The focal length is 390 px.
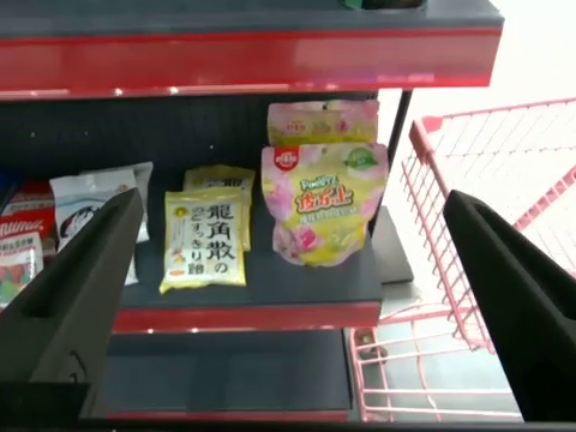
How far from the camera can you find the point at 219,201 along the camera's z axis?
0.664 meters

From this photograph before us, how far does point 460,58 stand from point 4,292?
2.171ft

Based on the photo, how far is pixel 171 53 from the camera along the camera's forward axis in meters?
0.254

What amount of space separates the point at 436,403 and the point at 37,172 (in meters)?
1.060

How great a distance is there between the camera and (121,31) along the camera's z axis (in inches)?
9.82

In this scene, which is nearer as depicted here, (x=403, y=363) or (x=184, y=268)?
(x=184, y=268)

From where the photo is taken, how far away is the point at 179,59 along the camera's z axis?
0.841 ft

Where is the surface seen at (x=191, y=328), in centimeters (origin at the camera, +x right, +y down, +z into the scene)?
(-14.9, 17.1, 58.8)

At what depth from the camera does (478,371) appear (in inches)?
43.20

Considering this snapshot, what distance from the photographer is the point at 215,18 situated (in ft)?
0.877

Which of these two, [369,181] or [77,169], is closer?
[369,181]

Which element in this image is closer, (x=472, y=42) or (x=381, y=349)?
(x=472, y=42)

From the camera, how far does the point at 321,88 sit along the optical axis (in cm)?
27.6

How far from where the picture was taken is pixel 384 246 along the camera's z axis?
4.117 ft

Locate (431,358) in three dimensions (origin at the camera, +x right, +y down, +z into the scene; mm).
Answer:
(387, 390, 1103)

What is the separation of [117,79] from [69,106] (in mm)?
478

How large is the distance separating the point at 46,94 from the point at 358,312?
0.496 meters

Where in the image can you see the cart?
(552, 156)
